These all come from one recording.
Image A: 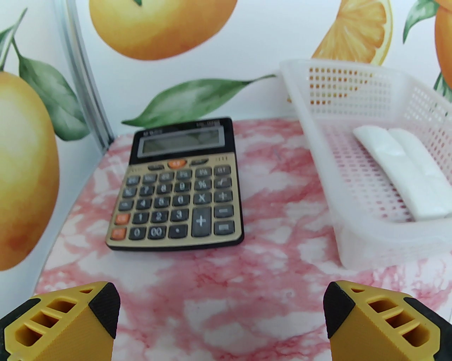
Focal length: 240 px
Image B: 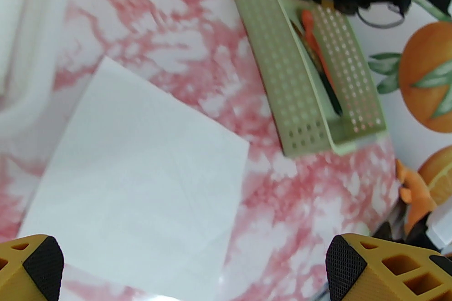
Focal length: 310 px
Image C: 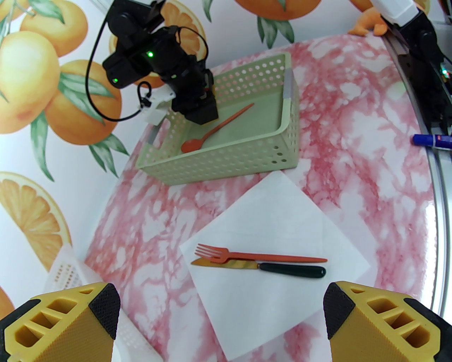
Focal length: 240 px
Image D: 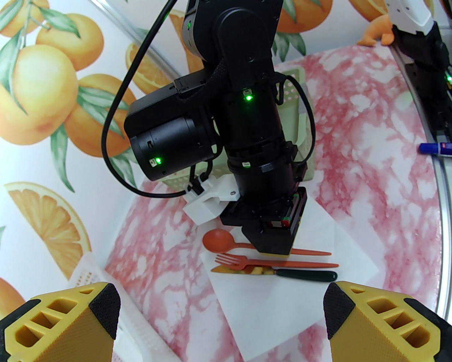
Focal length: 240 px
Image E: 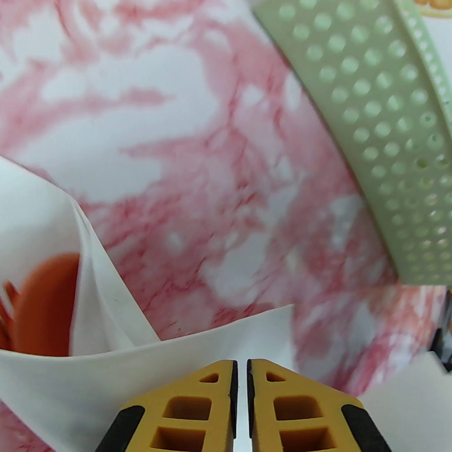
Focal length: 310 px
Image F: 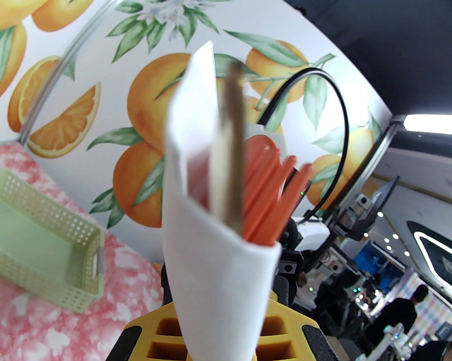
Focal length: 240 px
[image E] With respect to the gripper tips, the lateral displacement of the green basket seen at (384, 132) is 9.7 centimetres to the right.
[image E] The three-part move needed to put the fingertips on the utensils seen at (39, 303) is 5.1 centimetres to the left, 3.0 centimetres up and 0.8 centimetres back.
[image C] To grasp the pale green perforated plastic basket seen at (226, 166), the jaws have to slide right.
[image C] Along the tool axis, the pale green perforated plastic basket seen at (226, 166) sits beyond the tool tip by 27.2 centimetres.
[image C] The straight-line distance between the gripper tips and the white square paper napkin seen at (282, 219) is 22.6 centimetres.
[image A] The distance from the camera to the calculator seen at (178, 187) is 25.9 centimetres.
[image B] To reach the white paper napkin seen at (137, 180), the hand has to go left.
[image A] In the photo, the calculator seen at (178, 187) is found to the left of the gripper.
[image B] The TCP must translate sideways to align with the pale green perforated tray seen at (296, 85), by 14.6 centimetres to the right.
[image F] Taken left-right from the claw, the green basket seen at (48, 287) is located 26.7 centimetres to the left.
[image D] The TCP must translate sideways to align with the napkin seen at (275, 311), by 7.9 centimetres to the right.
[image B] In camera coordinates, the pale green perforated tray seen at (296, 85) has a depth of 37.1 centimetres.
